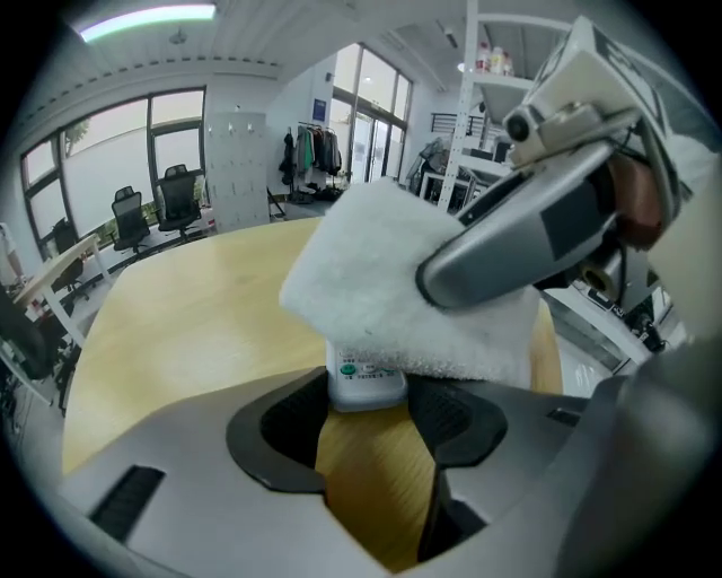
(1) Find any cloth and give the pixel.
Solution: <395, 281>
